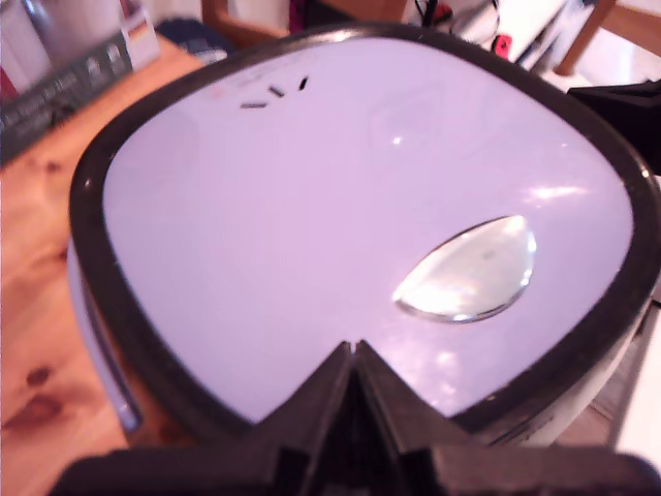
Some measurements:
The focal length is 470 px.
Input: Distance from camera: which is greater, the spot at pixel (32,60) or the spot at pixel (381,430)?
Output: the spot at pixel (32,60)
Input: In terms of distance to the camera, which is greater: the spot at pixel (30,301) or the spot at pixel (563,68)?
Output: the spot at pixel (563,68)
Input: Compare the depth of the spot at pixel (292,459) and the spot at pixel (105,16). Which is farther?
Output: the spot at pixel (105,16)
Input: Estimate how far from the lens the spot at pixel (314,396) is. (Unit: centimeters)
Output: 9.7 cm
Input: Now find how far the spot at pixel (292,459) is from the spot at pixel (314,396). (Unit: centimeters)
Output: 3.4 cm
